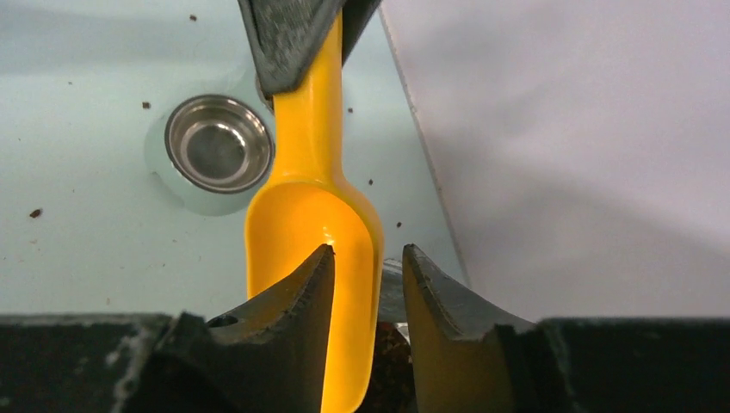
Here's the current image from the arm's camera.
Measured from the fingertips, the scoop is 3 cm away.
